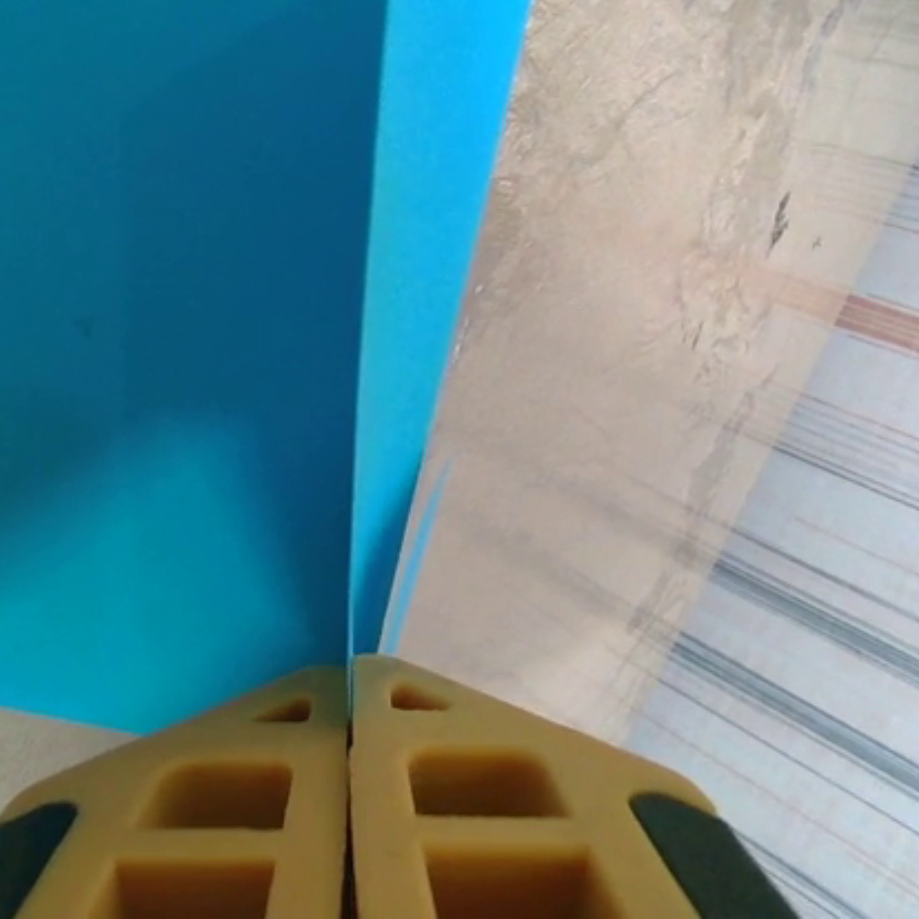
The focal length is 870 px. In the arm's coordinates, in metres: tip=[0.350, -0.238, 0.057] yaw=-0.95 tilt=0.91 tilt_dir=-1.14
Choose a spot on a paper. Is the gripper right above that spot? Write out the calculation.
Paper: at (147, 298)
Going straight down, the gripper lands at: (260, 638)
Offset right in the picture ~ 0.000 m
Offset up in the picture ~ 0.041 m
Picture right, in the arm's axes = (cos(yaw), sin(yaw)) = (cos(-0.95), sin(-0.95)) = (0.582, -0.813)
Picture up, in the arm's axes = (-sin(yaw), cos(yaw)) = (0.813, 0.582)
Move = offset right * picture right + offset up * picture up = 0.000 * (0.582, -0.813) + 0.041 * (0.813, 0.582) = (0.033, 0.024) m
New position = tip + move = (0.350, -0.238) + (0.033, 0.024) = (0.383, -0.214) m
Length of the move = sqrt(0.033**2 + 0.024**2) = 0.041 m
Lined up (within 0.02 m)? 0.041 >= 0.02, so no
